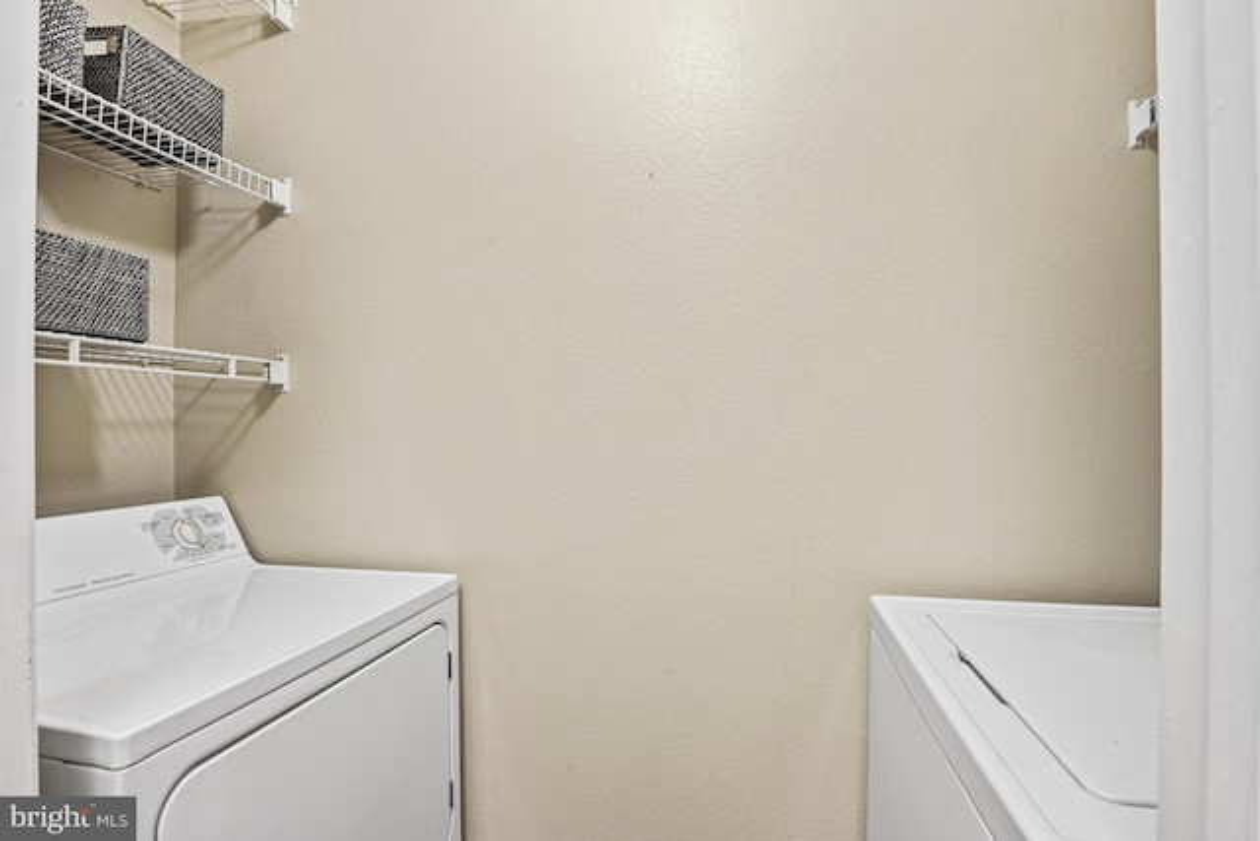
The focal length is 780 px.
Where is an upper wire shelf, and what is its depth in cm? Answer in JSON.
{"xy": [138, 144], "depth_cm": 119.3}
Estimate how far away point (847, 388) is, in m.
1.278
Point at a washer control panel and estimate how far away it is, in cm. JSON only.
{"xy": [130, 544], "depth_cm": 123.5}
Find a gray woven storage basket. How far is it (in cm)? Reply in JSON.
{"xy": [154, 85], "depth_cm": 120.6}
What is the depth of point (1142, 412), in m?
1.210
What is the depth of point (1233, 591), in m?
0.504
